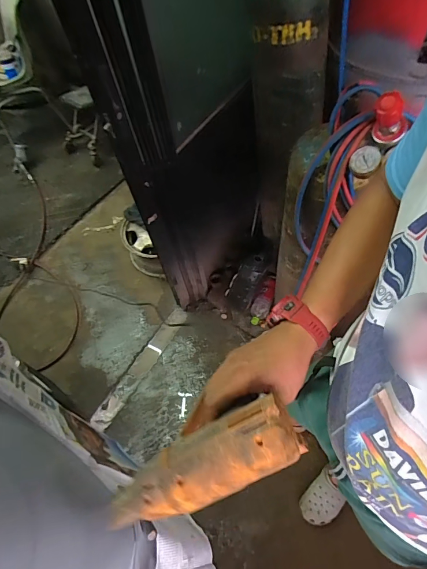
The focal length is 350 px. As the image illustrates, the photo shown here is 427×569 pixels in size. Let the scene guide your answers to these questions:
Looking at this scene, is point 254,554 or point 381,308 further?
point 254,554

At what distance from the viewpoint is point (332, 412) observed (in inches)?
17.27

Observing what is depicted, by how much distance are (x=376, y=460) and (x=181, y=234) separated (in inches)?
52.62

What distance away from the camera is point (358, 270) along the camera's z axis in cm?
42.6

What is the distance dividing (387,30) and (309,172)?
0.39 meters

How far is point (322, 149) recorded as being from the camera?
863 mm

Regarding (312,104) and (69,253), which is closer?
(312,104)

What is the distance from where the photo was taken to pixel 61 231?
2.10m

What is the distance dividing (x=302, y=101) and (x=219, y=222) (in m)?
0.65

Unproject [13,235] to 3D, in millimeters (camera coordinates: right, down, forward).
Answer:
(-1140, -267, 2050)

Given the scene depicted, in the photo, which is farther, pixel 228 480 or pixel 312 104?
pixel 312 104

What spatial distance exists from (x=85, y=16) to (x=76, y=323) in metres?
1.23

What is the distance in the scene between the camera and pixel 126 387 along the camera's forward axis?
4.983 ft

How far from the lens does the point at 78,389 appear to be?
1.52 meters

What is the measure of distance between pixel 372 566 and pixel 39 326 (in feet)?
5.49

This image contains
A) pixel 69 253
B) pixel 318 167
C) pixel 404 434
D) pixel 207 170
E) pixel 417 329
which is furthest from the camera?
pixel 69 253

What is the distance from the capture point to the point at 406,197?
0.31 m

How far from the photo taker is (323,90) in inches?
44.14

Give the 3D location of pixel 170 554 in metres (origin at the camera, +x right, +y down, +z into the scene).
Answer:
(-0.080, 0.505, 0.618)

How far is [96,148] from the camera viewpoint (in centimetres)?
228.4

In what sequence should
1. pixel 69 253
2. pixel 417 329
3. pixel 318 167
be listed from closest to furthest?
pixel 417 329, pixel 318 167, pixel 69 253

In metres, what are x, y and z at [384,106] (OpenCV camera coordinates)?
(0.339, -0.350, 0.725)

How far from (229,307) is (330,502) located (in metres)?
0.87
